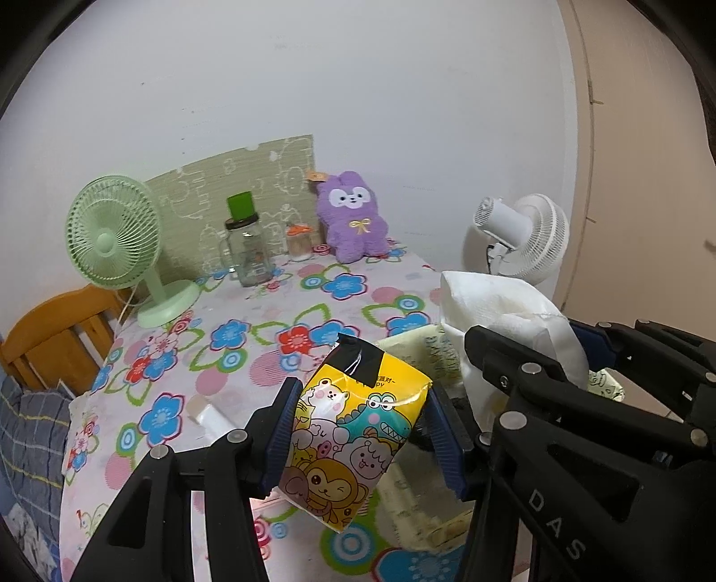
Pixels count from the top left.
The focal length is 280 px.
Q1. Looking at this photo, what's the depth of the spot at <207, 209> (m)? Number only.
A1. 0.543

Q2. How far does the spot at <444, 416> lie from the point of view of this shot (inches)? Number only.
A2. 3.6

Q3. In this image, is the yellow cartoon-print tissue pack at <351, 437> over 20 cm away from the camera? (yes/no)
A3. No

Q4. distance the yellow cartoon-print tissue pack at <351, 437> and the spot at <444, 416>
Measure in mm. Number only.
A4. 35

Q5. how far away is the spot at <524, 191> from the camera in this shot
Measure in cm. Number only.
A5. 80.0

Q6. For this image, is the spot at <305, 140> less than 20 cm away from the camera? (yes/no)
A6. No

